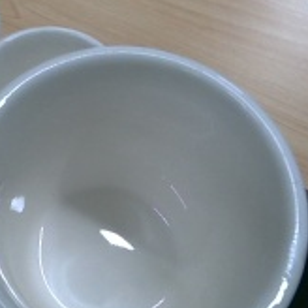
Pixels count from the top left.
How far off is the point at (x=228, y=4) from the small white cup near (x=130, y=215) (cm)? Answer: about 24.6 centimetres
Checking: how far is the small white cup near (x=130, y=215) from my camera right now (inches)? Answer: about 3.8 inches
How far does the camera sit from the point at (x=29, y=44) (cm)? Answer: about 17.3 centimetres
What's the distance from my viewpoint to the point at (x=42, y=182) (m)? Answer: about 0.089 metres
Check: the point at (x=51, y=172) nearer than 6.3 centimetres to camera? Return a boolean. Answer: false
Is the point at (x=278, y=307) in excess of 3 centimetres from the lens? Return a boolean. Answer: true
